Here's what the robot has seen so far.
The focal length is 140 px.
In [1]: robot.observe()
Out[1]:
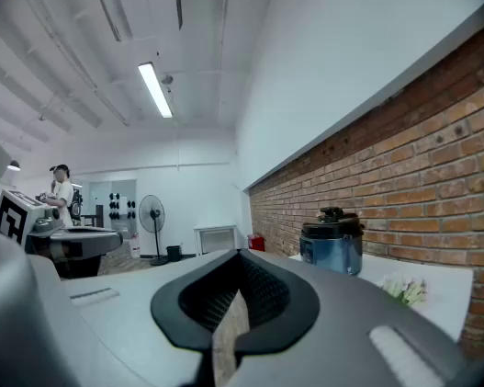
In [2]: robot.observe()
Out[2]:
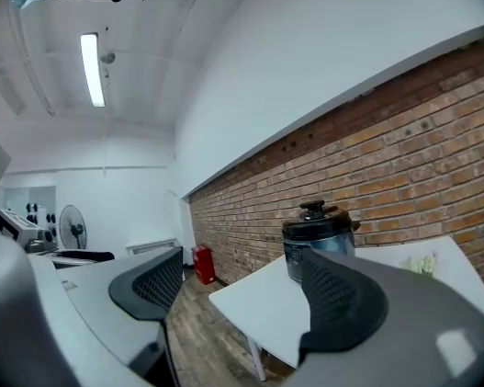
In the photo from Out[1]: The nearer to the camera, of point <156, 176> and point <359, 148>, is point <359, 148>.
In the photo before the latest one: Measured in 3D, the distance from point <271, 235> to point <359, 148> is 1.55 m.
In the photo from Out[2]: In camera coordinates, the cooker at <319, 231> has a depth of 0.37 m.
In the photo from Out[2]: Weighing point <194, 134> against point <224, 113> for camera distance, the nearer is point <224, 113>.
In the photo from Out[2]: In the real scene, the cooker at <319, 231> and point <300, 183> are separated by 0.47 m, point to point.
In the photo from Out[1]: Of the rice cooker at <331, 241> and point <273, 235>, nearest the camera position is the rice cooker at <331, 241>.
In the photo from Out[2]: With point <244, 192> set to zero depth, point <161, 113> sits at 1.16 m.
